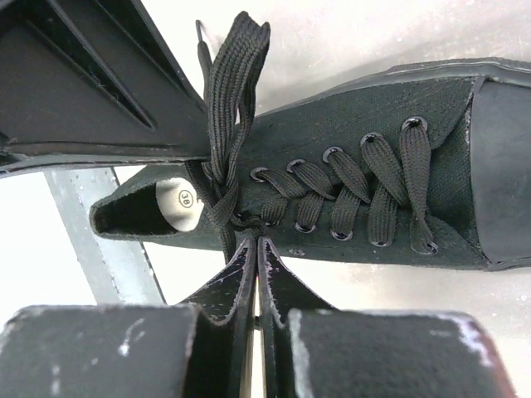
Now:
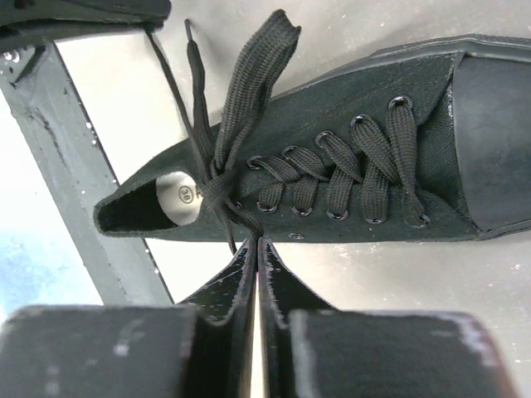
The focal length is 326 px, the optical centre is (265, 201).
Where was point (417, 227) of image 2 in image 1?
[424, 254]
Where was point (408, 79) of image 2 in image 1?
[425, 100]
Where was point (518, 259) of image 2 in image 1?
[525, 292]
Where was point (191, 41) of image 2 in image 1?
[201, 42]
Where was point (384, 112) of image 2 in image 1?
[397, 132]
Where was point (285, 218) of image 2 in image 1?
[287, 234]
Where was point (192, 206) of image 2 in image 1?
[192, 212]
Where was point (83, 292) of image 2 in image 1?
[75, 288]
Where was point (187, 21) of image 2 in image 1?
[198, 21]
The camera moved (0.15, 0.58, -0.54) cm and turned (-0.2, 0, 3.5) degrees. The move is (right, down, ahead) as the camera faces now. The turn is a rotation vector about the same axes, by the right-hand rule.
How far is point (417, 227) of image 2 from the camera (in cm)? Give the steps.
In image 1: (424, 254)
Lens distortion: small
With the camera's turn undone = (424, 254) rotated by (0.2, 0, -3.5) degrees = (427, 243)
Disparity in y = 243 - 227 = 16 px
Pixels from centre = 243 - 201 = 42 px
Depth = (focal length × move down - pixels from centre × move ahead) / disparity = (326 × 0.58 - 42 × (-0.54)) / 16 = (189.08 - (-22.68)) / 16 = 211.76 / 16 = 13.2 cm
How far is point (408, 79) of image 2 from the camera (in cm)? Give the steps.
In image 1: (425, 100)
Lens distortion: small
With the camera's turn undone = (425, 100) rotated by (0.2, 0, -3.5) degrees = (419, 89)
Disparity in x = 419 - 408 = 11 px
Pixels from centre = 419 - 265 = 154 px
Depth = (focal length × move right - pixels from centre × move ahead) / disparity = (326 × 0.15 - 154 × (-0.54)) / 11 = (48.9 - (-83.16)) / 11 = 132.06 / 11 = 12.0 cm
